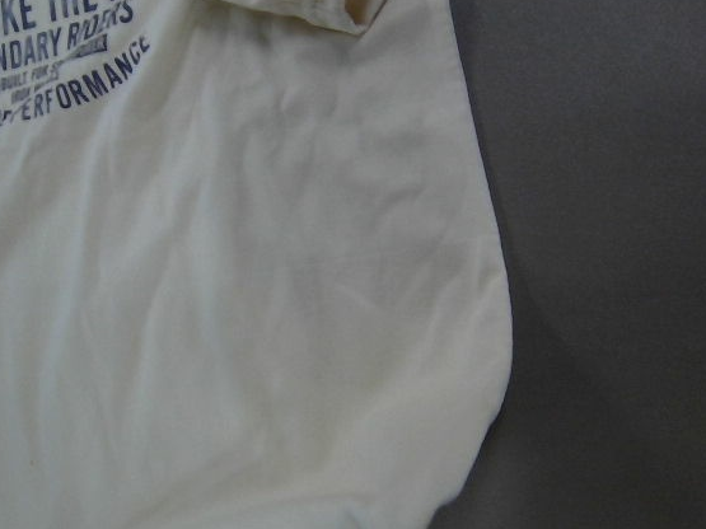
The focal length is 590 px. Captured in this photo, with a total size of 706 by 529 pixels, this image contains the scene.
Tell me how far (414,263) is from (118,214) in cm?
12.5

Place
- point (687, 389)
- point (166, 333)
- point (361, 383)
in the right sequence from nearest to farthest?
point (687, 389) < point (361, 383) < point (166, 333)

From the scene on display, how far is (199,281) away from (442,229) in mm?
96

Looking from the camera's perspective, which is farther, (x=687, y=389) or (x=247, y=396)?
(x=247, y=396)

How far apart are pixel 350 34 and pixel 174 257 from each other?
0.354ft

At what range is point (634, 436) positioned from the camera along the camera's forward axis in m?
0.187

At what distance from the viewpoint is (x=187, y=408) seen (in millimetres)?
229

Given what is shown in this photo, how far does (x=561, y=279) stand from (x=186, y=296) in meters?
0.139

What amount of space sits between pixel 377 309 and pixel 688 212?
4.05 inches

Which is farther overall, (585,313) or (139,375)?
(139,375)

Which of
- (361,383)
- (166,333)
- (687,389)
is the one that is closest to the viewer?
(687,389)

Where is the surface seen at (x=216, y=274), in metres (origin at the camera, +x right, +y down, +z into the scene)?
(-0.053, 0.004, 0.227)

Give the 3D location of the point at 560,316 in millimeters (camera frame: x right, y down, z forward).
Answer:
(68, 17, 194)

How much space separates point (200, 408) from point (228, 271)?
0.055 metres

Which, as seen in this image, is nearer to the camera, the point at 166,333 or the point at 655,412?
the point at 655,412

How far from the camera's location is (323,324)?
21.5 cm

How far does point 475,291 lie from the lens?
200mm

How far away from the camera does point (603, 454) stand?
189mm

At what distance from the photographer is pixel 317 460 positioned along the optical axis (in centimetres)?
21.4

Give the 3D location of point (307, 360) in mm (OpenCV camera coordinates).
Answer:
(-17, 36, 217)

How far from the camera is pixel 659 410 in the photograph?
185mm

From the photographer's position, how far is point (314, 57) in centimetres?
21.7

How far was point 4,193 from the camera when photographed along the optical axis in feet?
0.855
